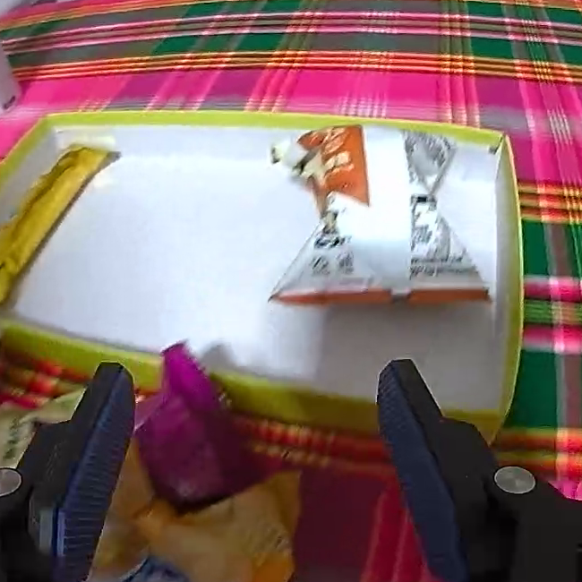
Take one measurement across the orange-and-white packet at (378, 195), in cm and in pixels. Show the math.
Actual size ≈ 7.0 cm
Opposite edges: (378, 126), (380, 301)
Size in pixels = sqrt((380 - 378)^2 + (301 - 126)^2) = 175 px
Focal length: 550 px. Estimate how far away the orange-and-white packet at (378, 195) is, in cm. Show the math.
Depth = focal length * actual size / size in pixels = 550 * 7.0 / 175 = 22.0 cm
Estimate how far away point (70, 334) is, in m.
0.25
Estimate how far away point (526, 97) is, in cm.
32.7
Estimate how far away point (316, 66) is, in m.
0.39
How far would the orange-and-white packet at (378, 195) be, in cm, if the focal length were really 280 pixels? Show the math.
Depth = focal length * actual size / size in pixels = 280 * 7.0 / 175 = 11.2 cm
